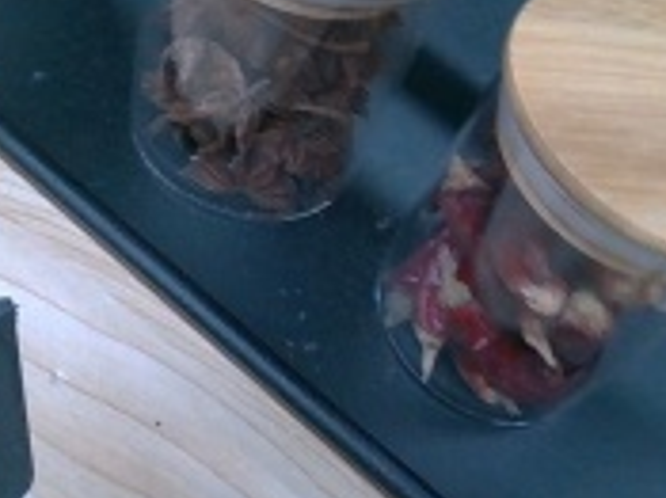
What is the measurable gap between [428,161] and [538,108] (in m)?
0.102

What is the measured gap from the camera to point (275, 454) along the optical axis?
0.202m

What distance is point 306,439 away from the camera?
0.206m

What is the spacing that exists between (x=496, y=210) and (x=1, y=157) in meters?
0.138

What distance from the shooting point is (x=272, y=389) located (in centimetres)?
19.4

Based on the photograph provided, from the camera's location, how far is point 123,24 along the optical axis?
0.241 metres

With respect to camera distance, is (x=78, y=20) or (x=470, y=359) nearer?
(x=470, y=359)

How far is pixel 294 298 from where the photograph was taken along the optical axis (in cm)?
20.9

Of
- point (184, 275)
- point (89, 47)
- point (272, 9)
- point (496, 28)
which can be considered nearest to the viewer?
point (272, 9)

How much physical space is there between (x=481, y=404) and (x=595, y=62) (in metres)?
0.086

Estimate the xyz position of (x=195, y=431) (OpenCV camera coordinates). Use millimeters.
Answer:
(-33, 44, 199)

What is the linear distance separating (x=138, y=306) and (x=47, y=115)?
5.6 cm

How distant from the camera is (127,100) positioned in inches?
8.95

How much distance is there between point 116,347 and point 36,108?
68 mm

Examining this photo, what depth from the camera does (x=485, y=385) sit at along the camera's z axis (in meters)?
0.194

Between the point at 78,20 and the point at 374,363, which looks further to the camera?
the point at 78,20

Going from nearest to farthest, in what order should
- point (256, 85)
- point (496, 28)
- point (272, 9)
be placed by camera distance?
point (272, 9) < point (256, 85) < point (496, 28)

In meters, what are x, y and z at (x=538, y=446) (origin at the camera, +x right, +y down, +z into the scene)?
(0.051, 0.050, 0.207)

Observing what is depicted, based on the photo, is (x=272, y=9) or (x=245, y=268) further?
(x=245, y=268)

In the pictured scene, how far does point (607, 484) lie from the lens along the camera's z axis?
20.6cm

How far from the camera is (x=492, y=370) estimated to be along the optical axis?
0.616ft

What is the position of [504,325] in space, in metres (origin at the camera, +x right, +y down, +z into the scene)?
(0.036, 0.016, 0.175)

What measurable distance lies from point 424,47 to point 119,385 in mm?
146
